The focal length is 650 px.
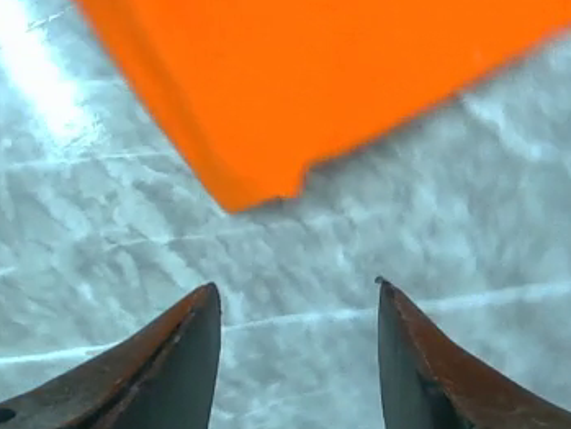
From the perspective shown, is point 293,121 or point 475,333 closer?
point 293,121

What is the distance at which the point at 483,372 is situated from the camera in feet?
0.302

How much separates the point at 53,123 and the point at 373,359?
0.530 ft

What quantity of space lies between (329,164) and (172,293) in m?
0.083

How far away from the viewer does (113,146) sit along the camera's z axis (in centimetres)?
25.9

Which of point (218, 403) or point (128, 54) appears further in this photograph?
point (218, 403)

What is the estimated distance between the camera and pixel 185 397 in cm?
11.4

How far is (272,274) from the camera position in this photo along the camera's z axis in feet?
0.871

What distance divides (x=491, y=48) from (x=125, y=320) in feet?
0.596

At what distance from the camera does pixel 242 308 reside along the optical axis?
26.7cm

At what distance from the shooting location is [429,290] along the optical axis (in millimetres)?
265

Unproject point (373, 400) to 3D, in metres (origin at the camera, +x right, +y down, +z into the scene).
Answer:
(0.038, 0.079, 0.272)

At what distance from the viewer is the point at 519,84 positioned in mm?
254

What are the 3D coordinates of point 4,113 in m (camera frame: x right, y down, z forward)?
(-0.110, -0.039, 0.258)

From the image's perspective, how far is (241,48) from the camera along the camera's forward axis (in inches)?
9.58

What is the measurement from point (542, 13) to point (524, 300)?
11.5 cm

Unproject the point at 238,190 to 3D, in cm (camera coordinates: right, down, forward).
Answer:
(-1.8, -0.9, 25.0)

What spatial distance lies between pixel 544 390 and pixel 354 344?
0.085m

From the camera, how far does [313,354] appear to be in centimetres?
27.0

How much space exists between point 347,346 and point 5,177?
6.08 inches
